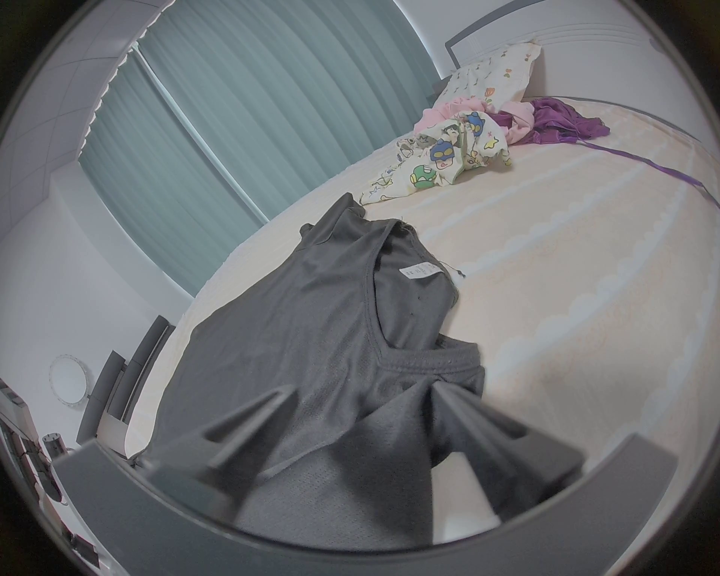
Prompt: Pick the nearer of the point at x=232, y=169 and the point at x=296, y=340.
Response: the point at x=296, y=340

Prompt: What's the depth to the point at x=469, y=430, in centimeters? No need to be exact.
Response: 6 centimeters

Prompt: How far apart are the point at x=469, y=430 and the point at x=316, y=293 in real space, point to point, in centimeters? No need to be exact.
Response: 21 centimeters

Prompt: The point at x=400, y=384 — depth, in centimeters? No need to be exact.
Response: 11 centimeters

Prompt: What's the camera's distance to the point at x=425, y=329, in centimeters? No need to be exact.
Response: 13 centimeters

Prompt: Find the depth of the point at x=316, y=293. Measure in centimeters. No need to be exact.
Response: 24 centimeters

Prompt: Work out how far the point at x=350, y=317 is from the camera's viewpoint. Measure in centimeters. No need to be exact.
Response: 18 centimeters

Prompt: Calculate the distance from the point at x=232, y=169 to the point at x=296, y=340. Measure in centimeters. No need to be exact.
Response: 174 centimeters

